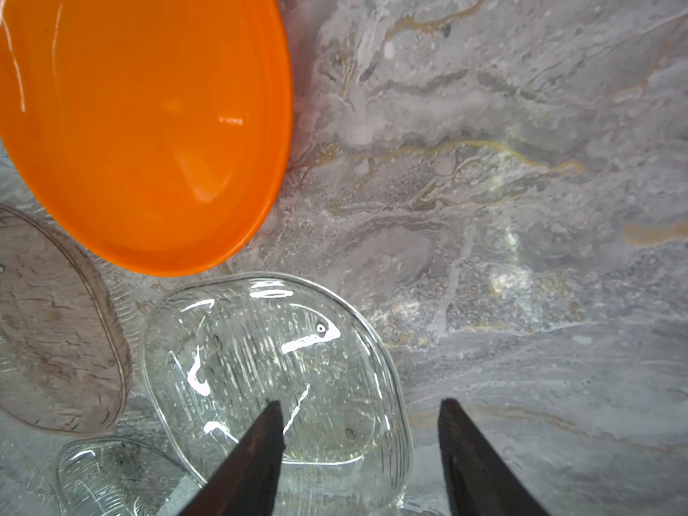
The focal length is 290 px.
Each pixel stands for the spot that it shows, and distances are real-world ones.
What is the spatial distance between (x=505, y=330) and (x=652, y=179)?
76mm

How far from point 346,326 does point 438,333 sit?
0.046 meters

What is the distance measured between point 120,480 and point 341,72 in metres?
0.320

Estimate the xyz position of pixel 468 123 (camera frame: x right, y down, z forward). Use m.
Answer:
(0.049, -0.049, 0.110)

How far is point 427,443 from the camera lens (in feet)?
0.522

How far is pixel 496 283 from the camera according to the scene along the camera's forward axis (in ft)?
0.410

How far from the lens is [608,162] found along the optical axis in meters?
0.102

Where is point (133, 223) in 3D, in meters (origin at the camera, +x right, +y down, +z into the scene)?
(-0.108, -0.017, 0.155)

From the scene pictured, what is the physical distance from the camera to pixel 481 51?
10.3 cm

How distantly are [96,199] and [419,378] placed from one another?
0.187m

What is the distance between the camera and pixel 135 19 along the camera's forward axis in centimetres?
12.9

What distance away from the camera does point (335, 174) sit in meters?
0.129

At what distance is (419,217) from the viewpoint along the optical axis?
0.411ft

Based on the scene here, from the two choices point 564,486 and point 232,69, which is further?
point 564,486

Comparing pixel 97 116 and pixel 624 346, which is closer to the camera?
pixel 624 346

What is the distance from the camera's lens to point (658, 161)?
0.098 metres

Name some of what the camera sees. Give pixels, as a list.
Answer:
- clear plate (274,371)
